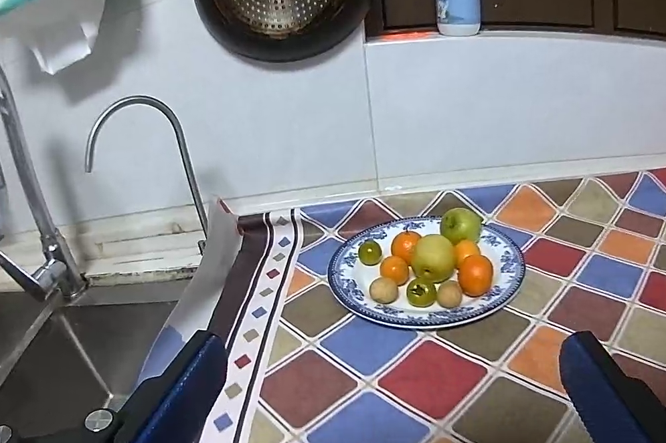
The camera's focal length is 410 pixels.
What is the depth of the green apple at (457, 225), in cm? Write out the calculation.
Physical span ≈ 4.9 cm
Edge pixels: (440, 225), (481, 225)
Span in the image = 481 - 440 = 41 px
Depth = focal length · physical span / span in the image = 410 · 4.9 / 41 = 49.0 cm
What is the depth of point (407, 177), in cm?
57.0
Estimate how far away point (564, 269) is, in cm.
44.0
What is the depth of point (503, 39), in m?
0.49
